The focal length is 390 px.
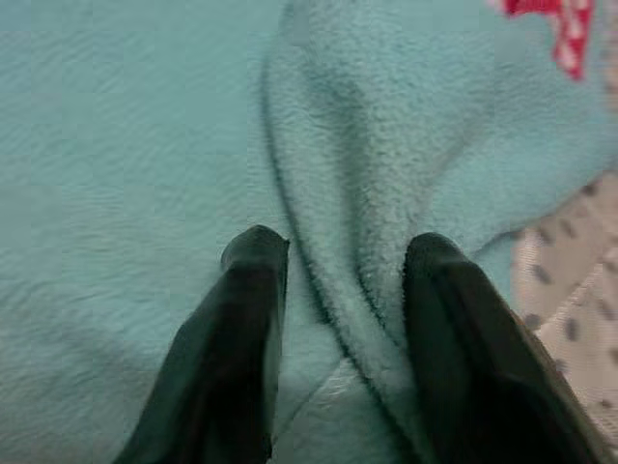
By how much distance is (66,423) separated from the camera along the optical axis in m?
0.07

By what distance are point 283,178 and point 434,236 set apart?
4.1 cm

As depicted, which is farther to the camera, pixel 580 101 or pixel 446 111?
pixel 580 101

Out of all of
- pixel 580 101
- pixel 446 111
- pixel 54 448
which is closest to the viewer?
pixel 54 448

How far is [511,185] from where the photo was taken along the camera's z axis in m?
0.11

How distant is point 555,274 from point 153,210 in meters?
0.12

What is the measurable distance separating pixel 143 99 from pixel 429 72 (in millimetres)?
74

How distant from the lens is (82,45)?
0.10 metres

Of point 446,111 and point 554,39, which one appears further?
point 554,39

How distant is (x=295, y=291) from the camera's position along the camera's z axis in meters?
0.09

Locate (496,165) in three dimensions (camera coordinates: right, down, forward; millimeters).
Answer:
(54, -18, 112)

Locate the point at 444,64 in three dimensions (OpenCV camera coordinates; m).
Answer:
(0.033, -0.040, 0.096)

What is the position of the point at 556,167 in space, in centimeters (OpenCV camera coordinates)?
(7.7, -1.9, 12.2)

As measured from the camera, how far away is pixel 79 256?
0.270 feet

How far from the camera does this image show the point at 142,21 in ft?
0.36

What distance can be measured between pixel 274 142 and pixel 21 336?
0.07 m

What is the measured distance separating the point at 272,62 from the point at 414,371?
8.7cm

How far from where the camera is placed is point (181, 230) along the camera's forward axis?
9.5 cm

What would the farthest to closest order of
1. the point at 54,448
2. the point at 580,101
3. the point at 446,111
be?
the point at 580,101 > the point at 446,111 > the point at 54,448

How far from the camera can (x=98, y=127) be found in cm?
9.9

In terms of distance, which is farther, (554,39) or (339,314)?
(554,39)

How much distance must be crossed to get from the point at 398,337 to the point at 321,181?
0.135 ft

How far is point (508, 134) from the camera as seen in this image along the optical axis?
0.12m
